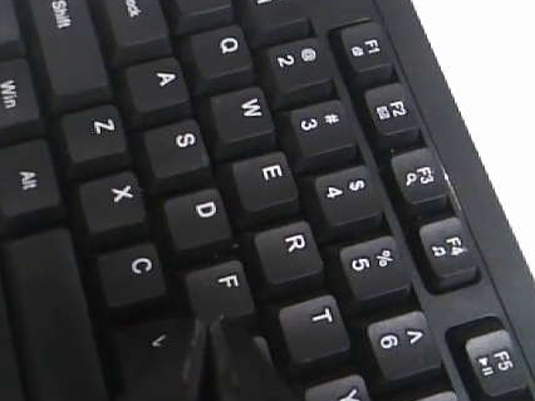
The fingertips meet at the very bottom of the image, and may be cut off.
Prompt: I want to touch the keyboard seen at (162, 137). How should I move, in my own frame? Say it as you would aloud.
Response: left by one centimetre, up by four centimetres, forward by five centimetres

